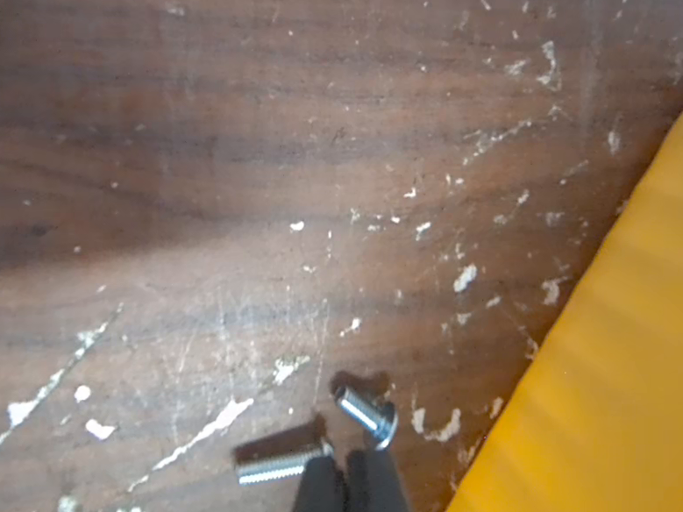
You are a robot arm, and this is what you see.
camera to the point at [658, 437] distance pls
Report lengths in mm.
About 134 mm.
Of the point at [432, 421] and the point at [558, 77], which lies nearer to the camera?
That would be the point at [558, 77].
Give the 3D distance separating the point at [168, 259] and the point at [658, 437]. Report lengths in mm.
It comes to 109 mm.
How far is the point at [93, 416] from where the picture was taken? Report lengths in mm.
Its depth is about 131 mm.
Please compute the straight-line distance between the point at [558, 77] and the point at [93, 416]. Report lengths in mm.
The distance is about 133 mm.
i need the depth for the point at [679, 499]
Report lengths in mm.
125 mm.
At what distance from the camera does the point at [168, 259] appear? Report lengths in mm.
Approximately 125 mm.
